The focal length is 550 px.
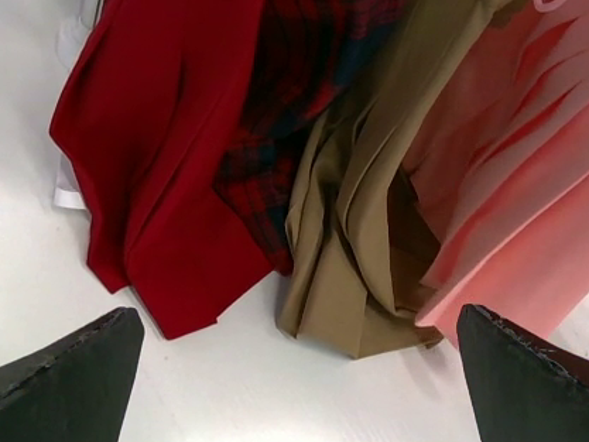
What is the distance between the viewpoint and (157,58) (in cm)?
37.1

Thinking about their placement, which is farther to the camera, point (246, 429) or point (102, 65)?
point (246, 429)

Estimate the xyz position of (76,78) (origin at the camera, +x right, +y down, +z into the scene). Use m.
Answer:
(-0.150, -0.098, 0.388)

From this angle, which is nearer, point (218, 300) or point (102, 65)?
point (102, 65)

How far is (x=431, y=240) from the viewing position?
1.899 feet

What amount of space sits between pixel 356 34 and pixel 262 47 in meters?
0.097

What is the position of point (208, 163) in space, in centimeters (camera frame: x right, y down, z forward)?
(-6.3, -4.2, 41.0)

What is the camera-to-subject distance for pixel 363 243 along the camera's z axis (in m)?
0.491

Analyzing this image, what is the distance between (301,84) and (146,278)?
0.204 metres

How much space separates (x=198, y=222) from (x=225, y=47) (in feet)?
0.643

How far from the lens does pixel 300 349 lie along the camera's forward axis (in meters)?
0.503

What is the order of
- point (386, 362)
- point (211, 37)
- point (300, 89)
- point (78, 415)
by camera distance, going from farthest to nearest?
point (386, 362)
point (300, 89)
point (211, 37)
point (78, 415)

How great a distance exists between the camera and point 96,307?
0.453m

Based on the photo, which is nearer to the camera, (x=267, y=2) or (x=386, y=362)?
(x=267, y=2)

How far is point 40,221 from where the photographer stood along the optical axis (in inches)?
18.47

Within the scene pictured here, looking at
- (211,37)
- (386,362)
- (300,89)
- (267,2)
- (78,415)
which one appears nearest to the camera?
(78,415)

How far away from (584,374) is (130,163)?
0.407 meters

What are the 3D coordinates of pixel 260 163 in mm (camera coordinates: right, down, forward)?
(-31, -52, 508)

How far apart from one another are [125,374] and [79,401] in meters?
0.028

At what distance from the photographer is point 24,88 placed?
1.717 feet

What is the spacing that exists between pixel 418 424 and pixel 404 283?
0.137 metres

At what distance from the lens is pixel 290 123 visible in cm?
45.6

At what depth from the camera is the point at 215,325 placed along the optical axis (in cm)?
48.3
